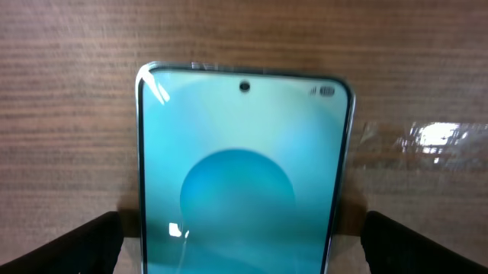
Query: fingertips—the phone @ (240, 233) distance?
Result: roughly 4 mm
